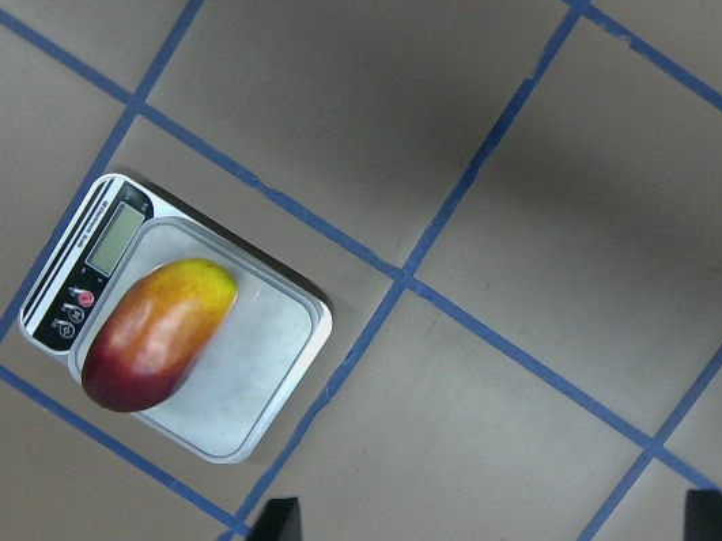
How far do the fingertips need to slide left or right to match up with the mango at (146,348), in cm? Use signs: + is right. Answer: -19.8
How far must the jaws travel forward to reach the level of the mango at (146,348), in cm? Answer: 23.5
